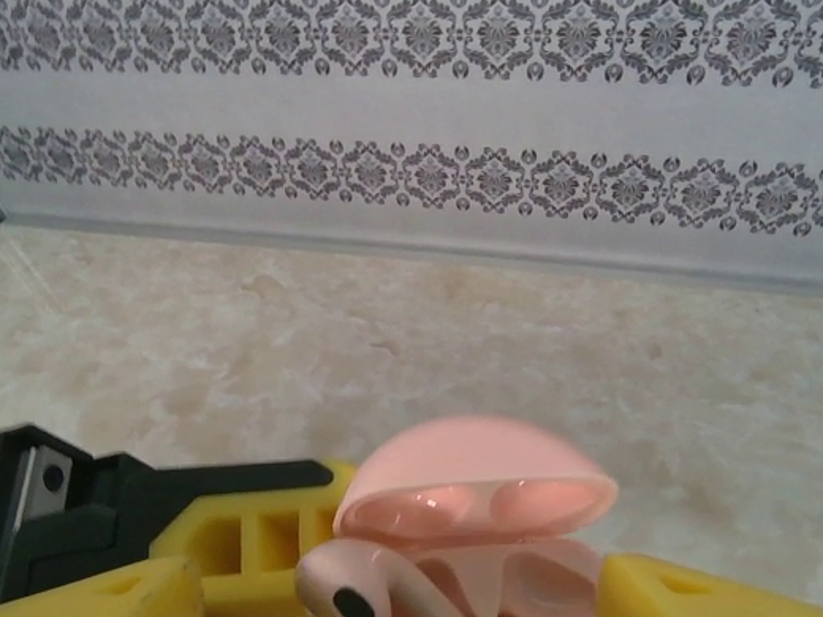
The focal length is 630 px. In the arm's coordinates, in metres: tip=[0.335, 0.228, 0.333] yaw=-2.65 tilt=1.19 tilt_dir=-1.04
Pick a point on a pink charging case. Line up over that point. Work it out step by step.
Pink charging case: at (523, 597)
Where the gripper would land: (400, 585)
Offset right in the picture ≈ 0.019 m
Offset up in the picture ≈ 0.001 m
Picture right, in the arm's axes = (cos(yaw), sin(yaw)) = (cos(-2.65), sin(-2.65)) = (-0.882, -0.472)
Picture up, in the arm's axes = (-sin(yaw), cos(yaw)) = (0.472, -0.882)
Move = offset right * picture right + offset up * picture up = 0.019 * (-0.882, -0.472) + 0.001 * (0.472, -0.882) = (-0.016, -0.010) m
New position = tip + move = (0.335, 0.228) + (-0.016, -0.010) = (0.319, 0.218) m
Distance to move = sqrt((-0.016)^2 + (-0.010)^2) = 0.019 m
Lined up before the move (within 0.02 m)? 0.019 < 0.02, so yes
